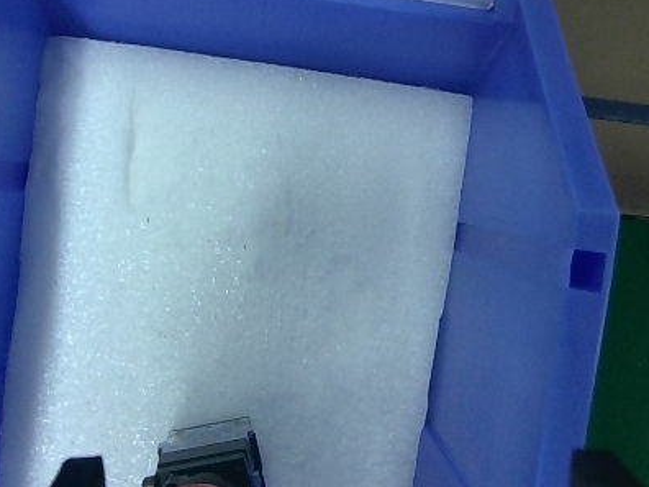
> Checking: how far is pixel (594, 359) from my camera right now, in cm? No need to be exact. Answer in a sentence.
The z-distance from the camera to pixel (594, 359) is 20 cm.
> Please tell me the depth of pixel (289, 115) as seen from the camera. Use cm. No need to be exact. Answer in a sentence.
Pixel (289, 115) has a depth from the camera of 30 cm.
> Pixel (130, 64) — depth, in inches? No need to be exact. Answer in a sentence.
From the viewpoint of this photo, pixel (130, 64) is 12 in away.
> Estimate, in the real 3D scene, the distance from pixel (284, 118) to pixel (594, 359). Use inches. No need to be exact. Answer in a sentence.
The real-world distance between pixel (284, 118) and pixel (594, 359) is approximately 6 in.
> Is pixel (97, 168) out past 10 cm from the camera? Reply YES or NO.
YES.
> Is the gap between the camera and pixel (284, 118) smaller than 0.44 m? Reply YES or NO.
YES.
